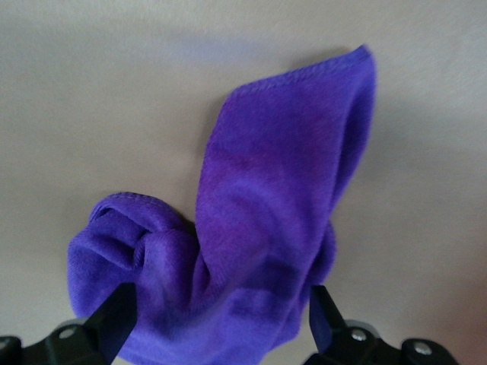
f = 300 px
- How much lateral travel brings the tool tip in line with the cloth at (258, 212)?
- 1.7 centimetres to the right
